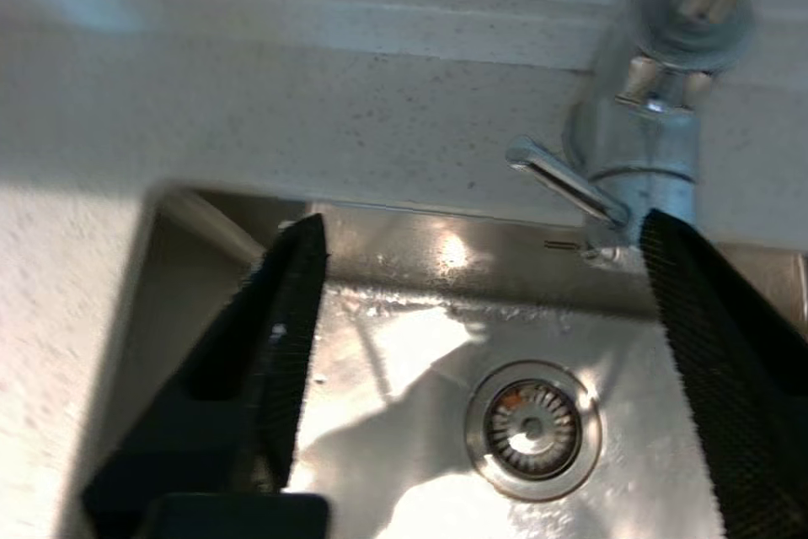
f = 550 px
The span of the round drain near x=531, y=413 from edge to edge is 12 centimetres.
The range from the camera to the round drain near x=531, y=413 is 51 centimetres.
